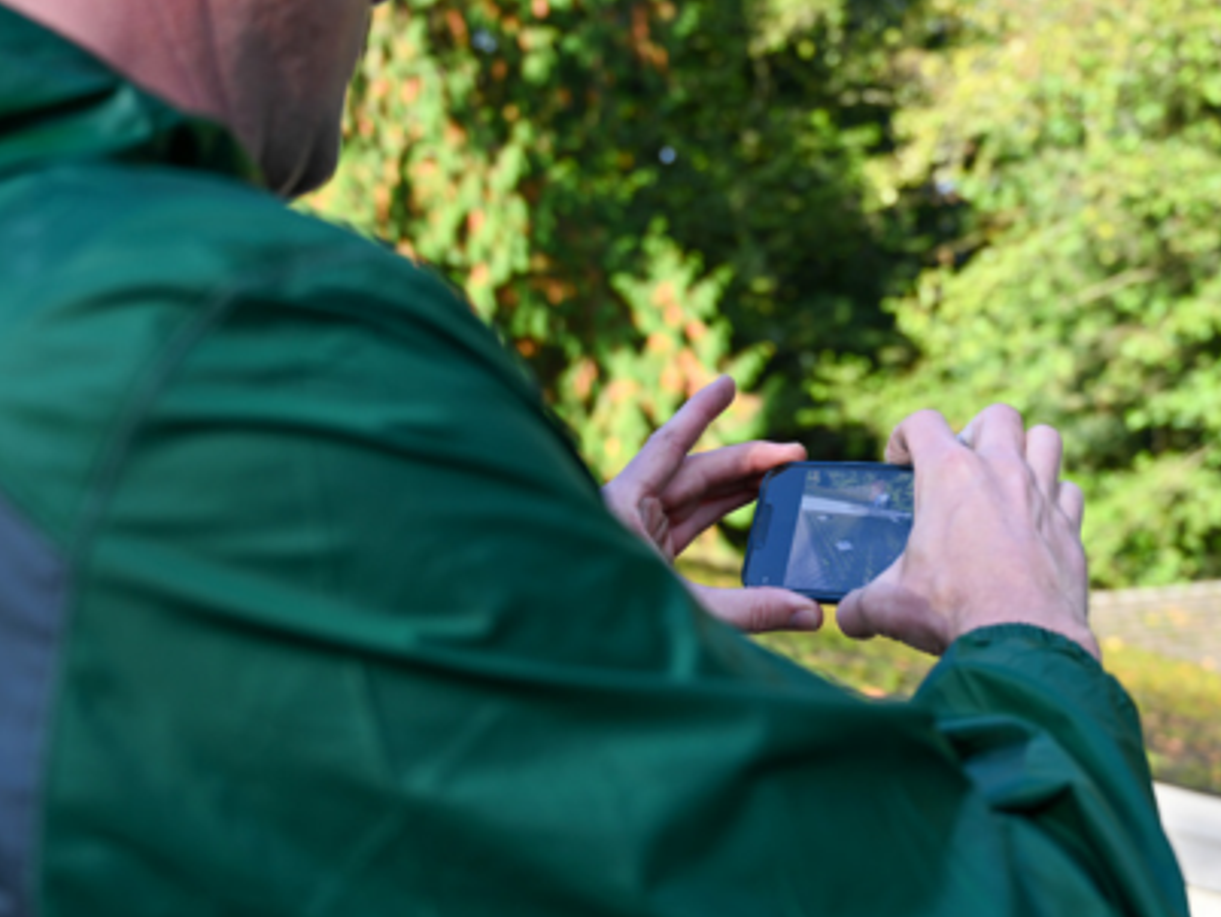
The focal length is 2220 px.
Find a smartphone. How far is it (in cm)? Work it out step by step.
Position in the image: (827, 526)
Edges: (745, 563), (912, 484)
Span in pixels = √((912 − 745)² + (563 − 484)²) = 185 px
Real span ≈ 8.8 cm
Distance = focal length × real span / span in pixels = 2220 × 8.8 / 185 = 105.6 cm
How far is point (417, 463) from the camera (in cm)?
62.7
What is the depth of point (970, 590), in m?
0.828
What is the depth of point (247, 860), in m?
0.618
